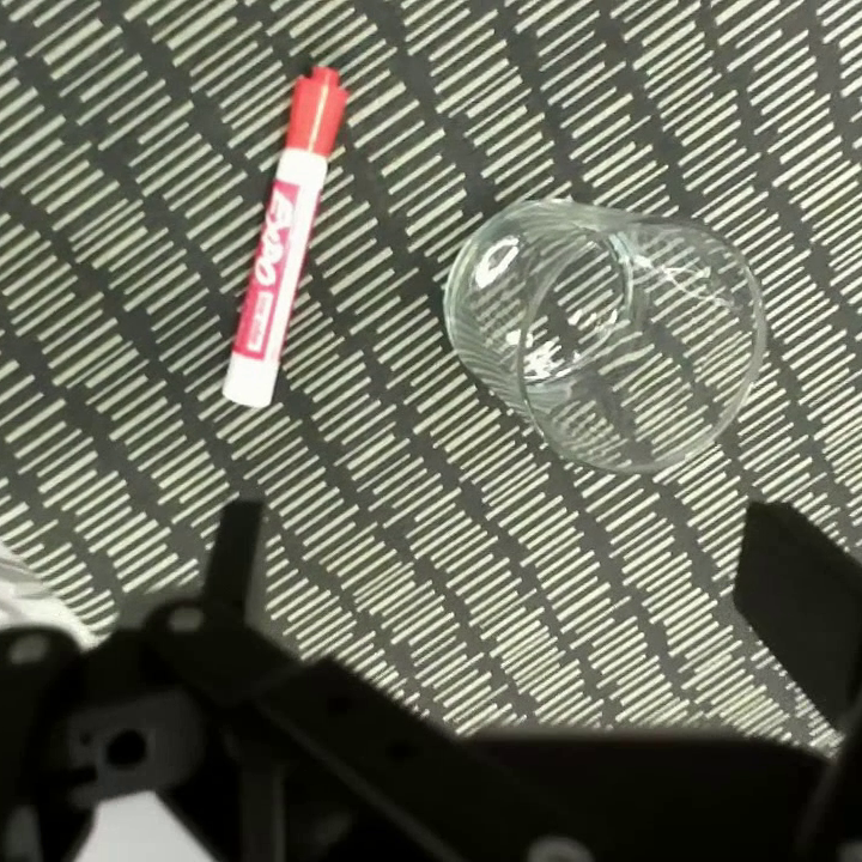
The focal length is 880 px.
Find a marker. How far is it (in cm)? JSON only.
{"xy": [320, 97], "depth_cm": 29.8}
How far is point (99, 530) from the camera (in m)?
0.350
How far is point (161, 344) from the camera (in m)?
0.329
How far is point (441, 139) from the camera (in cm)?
32.4
